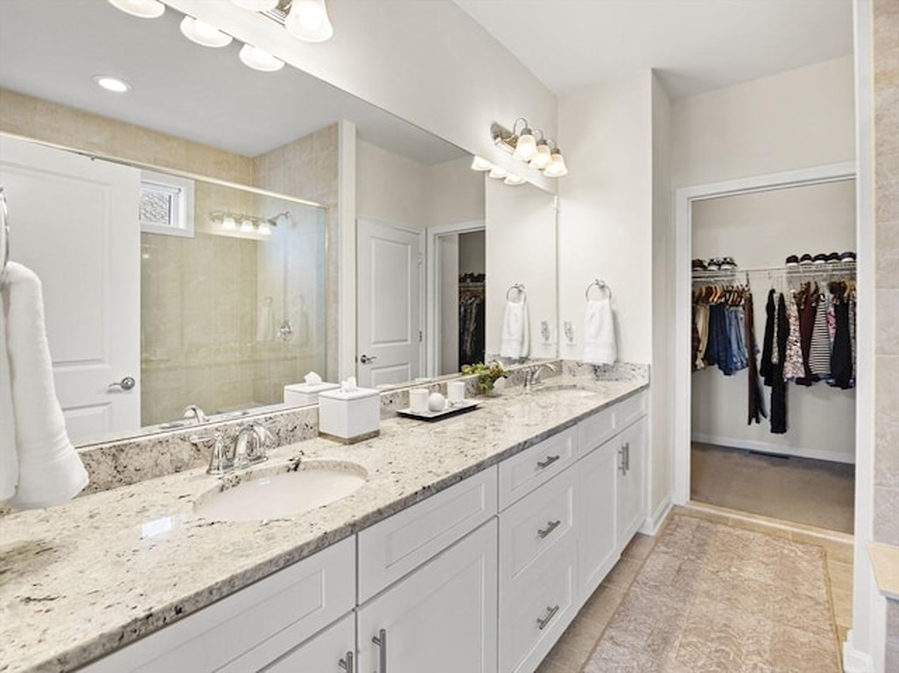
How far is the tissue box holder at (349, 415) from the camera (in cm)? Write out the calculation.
Endpoints: (318, 414), (380, 414)
Actual size ≈ 19.8 cm
Size in the image = 380 − 318 = 62 px
Focal length ≈ 470 px
Depth = focal length × actual size ÷ size in the image = 470 × 19.8 ÷ 62 = 150.1 cm
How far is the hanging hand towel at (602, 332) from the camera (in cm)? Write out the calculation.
Endpoints: (600, 299), (599, 365)
Actual size ≈ 40.2 cm
Size in the image = √((600 − 599)² + (365 − 299)²) = 66 px
Depth = focal length × actual size ÷ size in the image = 470 × 40.2 ÷ 66 = 286.3 cm
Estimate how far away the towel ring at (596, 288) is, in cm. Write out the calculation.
Endpoints: (584, 293), (611, 293)
Actual size ≈ 16.7 cm
Size in the image = 611 − 584 = 27 px
Depth = focal length × actual size ÷ size in the image = 470 × 16.7 ÷ 27 = 290.7 cm
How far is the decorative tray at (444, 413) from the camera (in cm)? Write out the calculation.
Endpoints: (398, 416), (480, 404)
Actual size ≈ 32.7 cm
Size in the image = √((480 − 398)² + (416 − 404)²) = 83 px
Depth = focal length × actual size ÷ size in the image = 470 × 32.7 ÷ 83 = 185.2 cm
